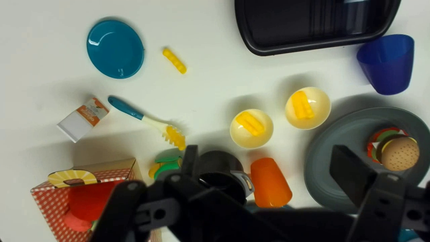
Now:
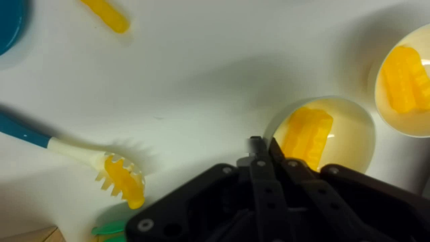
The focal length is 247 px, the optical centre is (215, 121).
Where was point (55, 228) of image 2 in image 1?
[135, 158]
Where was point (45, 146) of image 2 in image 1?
[141, 119]
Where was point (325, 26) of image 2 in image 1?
[271, 79]
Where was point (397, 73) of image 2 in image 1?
[297, 102]
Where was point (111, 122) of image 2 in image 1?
[171, 110]
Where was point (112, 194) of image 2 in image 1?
[169, 143]
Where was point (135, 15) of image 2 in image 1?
[190, 66]
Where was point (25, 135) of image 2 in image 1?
[132, 114]
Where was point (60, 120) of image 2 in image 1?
[148, 107]
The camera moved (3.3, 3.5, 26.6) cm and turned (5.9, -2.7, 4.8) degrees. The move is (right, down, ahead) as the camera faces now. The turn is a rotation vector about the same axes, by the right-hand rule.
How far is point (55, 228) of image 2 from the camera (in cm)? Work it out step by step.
Same point in image 1: (135, 158)
Lens distortion: small
Corrected for the turn = (135, 158) rotated by (-5.9, 2.7, -4.8) degrees = (151, 190)
Shift in x = 151 - 55 = 96 px
Pixels from centre = 151 - 215 = -64 px
Depth = (focal length · move right - pixels from centre · move ahead) / shift = (247 · 3.3 - (-64) · 26.6) / 96 = (815.1 - (-1702.4)) / 96 = 2517.5 / 96 = 26.2 cm
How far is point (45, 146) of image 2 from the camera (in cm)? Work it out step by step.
Same point in image 1: (141, 119)
Lens distortion: small
Corrected for the turn = (141, 119) rotated by (-5.9, 2.7, -4.8) degrees = (154, 150)
Shift in x = 154 - 45 = 109 px
Pixels from centre = 154 - 215 = -61 px
Depth = (focal length · move right - pixels from centre · move ahead) / shift = (247 · 3.3 - (-61) · 26.6) / 109 = (815.1 - (-1622.6)) / 109 = 2437.7 / 109 = 22.4 cm
